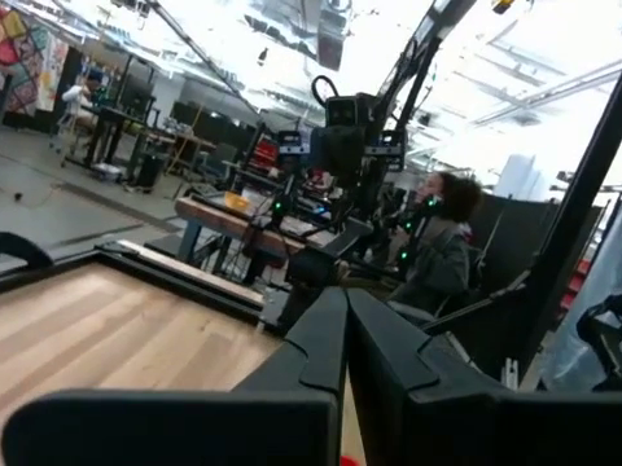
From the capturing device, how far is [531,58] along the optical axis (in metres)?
3.90

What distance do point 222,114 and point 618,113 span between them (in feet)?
17.32

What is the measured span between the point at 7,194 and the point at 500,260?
14.716 feet

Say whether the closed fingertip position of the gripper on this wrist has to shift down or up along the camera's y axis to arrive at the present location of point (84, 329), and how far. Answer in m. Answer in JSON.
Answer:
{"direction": "down", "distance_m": 0.099}

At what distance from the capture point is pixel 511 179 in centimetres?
471.0

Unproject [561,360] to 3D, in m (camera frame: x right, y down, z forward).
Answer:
(1.557, 0.792, 2.574)

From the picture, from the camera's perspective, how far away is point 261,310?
2.531ft

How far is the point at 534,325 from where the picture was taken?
2.323ft

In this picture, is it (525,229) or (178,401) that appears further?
(525,229)

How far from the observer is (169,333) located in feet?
1.93

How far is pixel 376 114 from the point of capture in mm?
652

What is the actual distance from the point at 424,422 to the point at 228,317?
693 mm

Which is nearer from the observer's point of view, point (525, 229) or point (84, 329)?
point (84, 329)

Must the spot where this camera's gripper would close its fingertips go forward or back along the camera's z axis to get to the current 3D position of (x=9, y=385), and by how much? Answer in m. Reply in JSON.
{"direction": "forward", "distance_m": 0.265}

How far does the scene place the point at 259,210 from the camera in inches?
79.45

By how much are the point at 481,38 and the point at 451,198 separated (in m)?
2.48

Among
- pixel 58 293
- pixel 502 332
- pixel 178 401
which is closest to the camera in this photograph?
pixel 178 401

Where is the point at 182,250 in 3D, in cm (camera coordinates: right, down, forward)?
(-56.6, 7.7, 184.3)

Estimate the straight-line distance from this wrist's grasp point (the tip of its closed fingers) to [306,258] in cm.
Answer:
61.8

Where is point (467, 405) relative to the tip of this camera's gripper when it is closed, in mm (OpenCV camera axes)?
(7, -1, -64)

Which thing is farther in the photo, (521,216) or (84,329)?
(521,216)

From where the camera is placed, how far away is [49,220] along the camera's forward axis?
343.5 centimetres

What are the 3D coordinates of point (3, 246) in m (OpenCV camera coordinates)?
(-0.421, 0.019, 0.568)

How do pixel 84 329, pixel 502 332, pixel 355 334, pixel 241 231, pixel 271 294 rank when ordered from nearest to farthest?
pixel 355 334 → pixel 84 329 → pixel 502 332 → pixel 271 294 → pixel 241 231

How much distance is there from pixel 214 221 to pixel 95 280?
109.1 centimetres

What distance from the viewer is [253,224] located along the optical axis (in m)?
1.76

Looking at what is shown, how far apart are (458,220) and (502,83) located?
10.161ft
